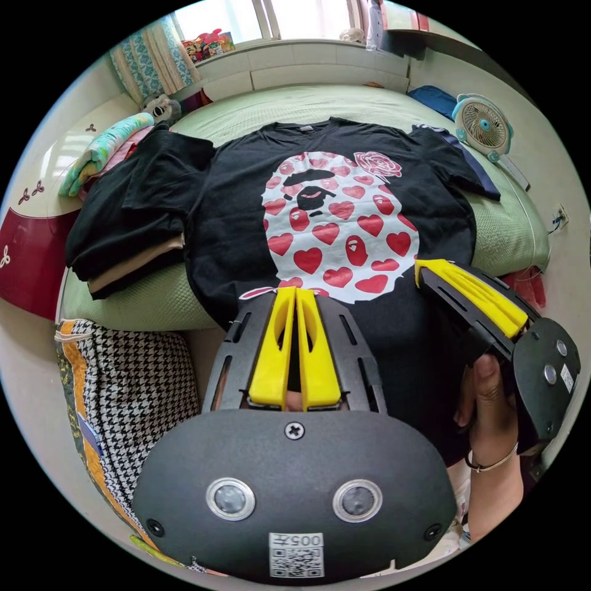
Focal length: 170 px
Which one's further back, the spot at pixel (x=332, y=289) or the spot at pixel (x=317, y=165)?
The more distant is the spot at pixel (x=317, y=165).
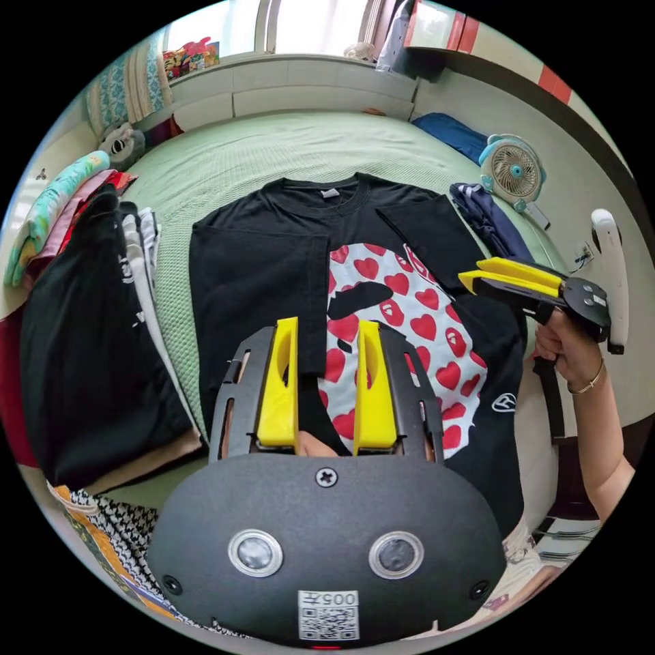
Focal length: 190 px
Which one's further back, the spot at pixel (x=460, y=390) or the spot at pixel (x=181, y=221)?
The more distant is the spot at pixel (x=181, y=221).
